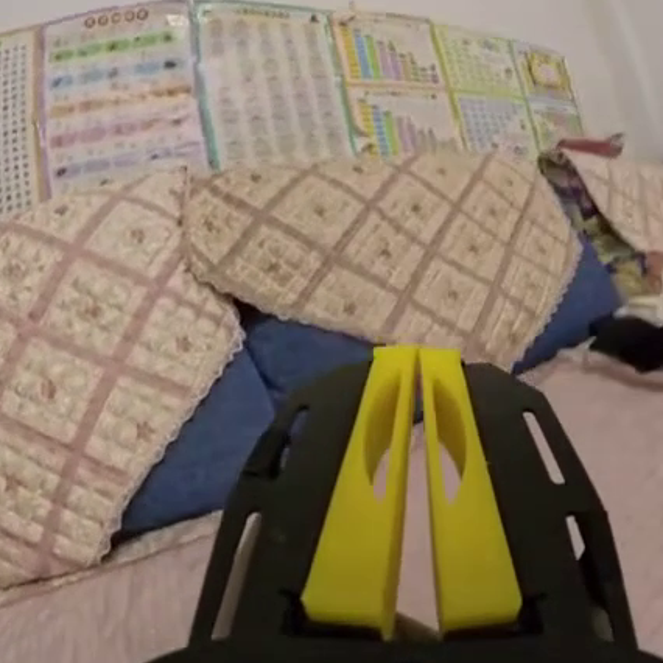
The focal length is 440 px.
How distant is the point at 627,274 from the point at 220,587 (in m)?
1.439

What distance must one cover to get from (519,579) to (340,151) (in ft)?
4.665

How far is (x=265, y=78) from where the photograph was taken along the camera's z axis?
1245mm

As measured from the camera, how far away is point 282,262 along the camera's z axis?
83.4cm

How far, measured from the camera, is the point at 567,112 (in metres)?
1.778

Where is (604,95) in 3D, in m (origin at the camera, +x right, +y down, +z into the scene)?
(1.476, -1.367, 1.928)

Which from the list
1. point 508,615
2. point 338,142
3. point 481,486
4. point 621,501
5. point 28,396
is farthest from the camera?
point 338,142

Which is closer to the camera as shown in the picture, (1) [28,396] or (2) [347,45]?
(1) [28,396]

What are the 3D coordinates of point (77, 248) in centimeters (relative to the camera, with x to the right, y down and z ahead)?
(-45.8, -14.7, 71.4)

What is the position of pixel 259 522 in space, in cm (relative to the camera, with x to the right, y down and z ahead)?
(-1.4, 3.5, 7.7)

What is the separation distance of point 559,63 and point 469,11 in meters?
0.597

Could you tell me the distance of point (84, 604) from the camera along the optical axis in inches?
18.19

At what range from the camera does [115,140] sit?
109.2 centimetres

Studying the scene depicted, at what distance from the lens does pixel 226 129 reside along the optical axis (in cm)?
120.8

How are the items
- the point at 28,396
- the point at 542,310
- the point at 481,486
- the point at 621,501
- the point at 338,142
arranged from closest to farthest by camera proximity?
the point at 481,486, the point at 621,501, the point at 28,396, the point at 542,310, the point at 338,142

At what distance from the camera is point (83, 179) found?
106.4 cm

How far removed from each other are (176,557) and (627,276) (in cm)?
137.0

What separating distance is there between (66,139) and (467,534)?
1357 mm

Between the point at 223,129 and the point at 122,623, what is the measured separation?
1.210 metres

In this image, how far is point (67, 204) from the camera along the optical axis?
2.478ft

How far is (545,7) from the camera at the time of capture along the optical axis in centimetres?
177.5

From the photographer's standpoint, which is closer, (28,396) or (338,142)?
(28,396)

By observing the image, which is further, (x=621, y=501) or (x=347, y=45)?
(x=347, y=45)
